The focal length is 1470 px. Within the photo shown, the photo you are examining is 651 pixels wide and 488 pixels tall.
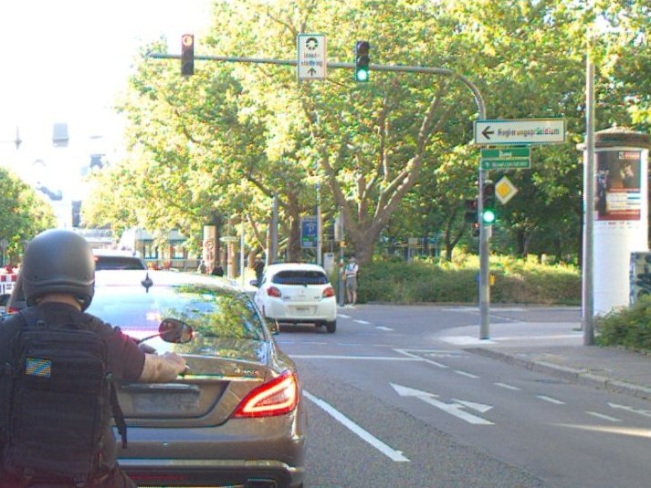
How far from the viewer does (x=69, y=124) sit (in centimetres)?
5127

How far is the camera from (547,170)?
60.9 metres

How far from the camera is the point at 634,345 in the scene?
25532 mm

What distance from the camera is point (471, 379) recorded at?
20.7 meters

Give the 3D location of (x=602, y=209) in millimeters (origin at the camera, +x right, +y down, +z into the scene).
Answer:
(5980, -714, 33383)

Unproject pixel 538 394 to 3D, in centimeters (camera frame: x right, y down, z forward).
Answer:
(256, 176, 1847)

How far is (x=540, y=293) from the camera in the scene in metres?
53.3

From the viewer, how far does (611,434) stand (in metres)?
14.3

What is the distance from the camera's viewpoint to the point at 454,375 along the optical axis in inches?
847

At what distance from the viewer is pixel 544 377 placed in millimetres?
21907

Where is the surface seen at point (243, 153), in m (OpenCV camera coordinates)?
(-4.03, -4.23, 72.25)

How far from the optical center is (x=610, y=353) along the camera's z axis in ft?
81.9
